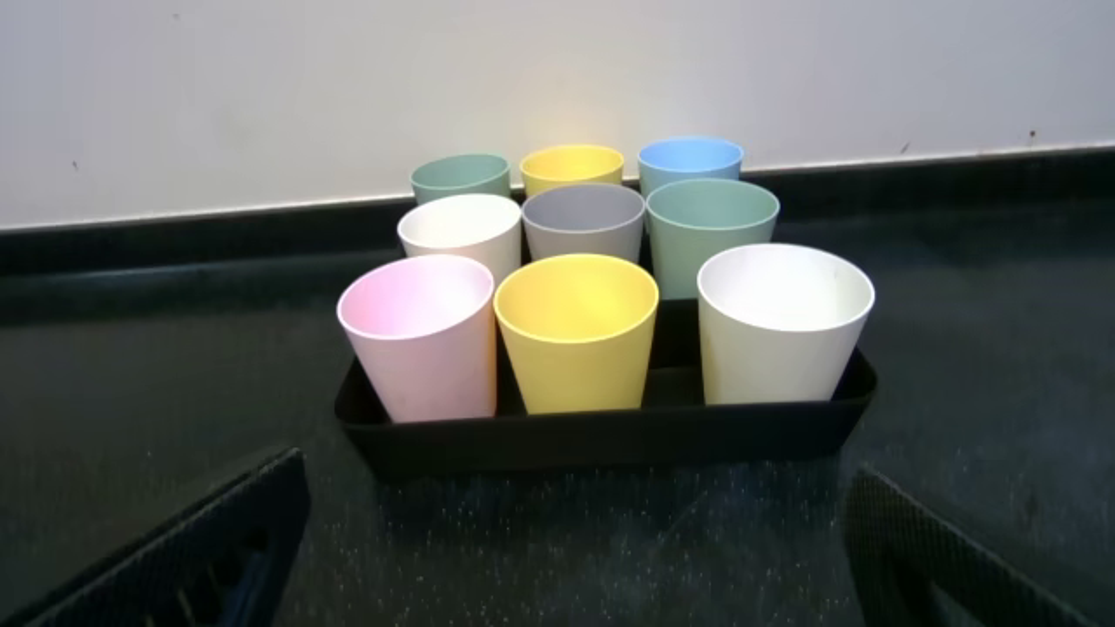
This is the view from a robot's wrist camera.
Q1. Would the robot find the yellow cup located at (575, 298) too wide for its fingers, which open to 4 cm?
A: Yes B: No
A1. A: Yes

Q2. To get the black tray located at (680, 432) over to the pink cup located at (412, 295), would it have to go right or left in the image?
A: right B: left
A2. B: left

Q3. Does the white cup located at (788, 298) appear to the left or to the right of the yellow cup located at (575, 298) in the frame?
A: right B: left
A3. A: right

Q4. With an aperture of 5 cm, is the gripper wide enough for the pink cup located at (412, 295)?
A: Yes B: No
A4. B: No

